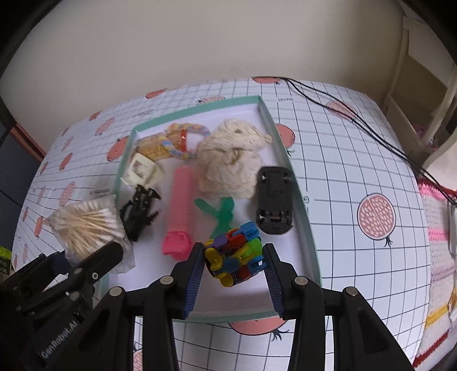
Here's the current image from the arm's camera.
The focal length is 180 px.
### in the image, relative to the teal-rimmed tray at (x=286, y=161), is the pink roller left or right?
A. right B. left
B

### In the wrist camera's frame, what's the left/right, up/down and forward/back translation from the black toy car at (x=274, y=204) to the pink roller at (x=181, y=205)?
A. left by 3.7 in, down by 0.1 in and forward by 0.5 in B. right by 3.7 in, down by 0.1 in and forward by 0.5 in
A

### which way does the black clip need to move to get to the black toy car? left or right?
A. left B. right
B

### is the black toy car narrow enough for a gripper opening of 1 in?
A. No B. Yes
A

